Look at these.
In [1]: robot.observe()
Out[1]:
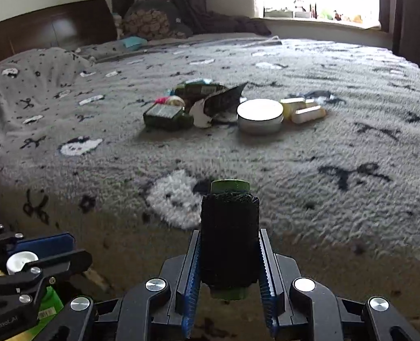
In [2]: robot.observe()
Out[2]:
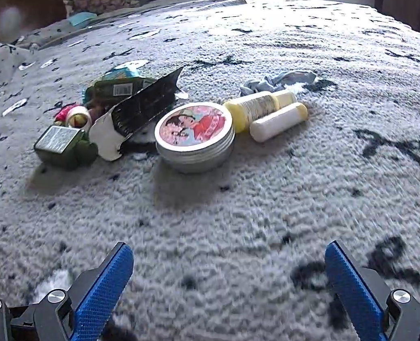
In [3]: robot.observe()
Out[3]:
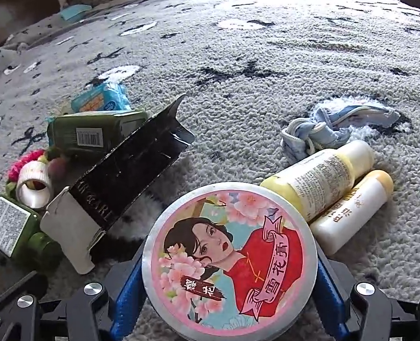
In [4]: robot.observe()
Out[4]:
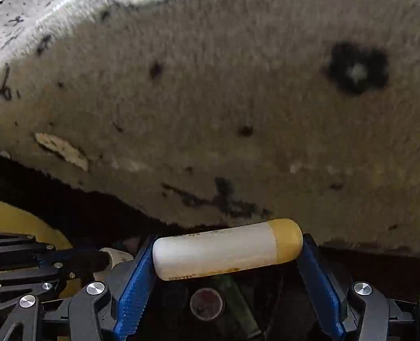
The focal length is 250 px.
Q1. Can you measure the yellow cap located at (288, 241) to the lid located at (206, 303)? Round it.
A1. Around 0.41 metres

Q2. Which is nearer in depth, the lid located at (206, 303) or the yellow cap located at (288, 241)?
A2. The yellow cap

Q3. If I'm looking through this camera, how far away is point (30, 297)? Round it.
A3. Around 0.06 metres

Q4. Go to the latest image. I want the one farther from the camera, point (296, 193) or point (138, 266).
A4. Point (296, 193)

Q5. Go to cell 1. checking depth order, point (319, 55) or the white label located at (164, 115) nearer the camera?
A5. The white label located at (164, 115)

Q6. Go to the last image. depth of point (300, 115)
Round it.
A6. Around 0.11 metres

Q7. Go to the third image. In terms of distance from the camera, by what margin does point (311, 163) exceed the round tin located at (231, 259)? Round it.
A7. Around 0.04 metres

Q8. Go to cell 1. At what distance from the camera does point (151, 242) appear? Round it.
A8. Around 0.24 metres

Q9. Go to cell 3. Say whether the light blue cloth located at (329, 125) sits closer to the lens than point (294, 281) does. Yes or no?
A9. No

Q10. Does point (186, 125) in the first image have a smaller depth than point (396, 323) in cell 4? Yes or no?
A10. No

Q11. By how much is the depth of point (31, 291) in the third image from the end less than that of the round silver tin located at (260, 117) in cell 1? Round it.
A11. 0.20 metres

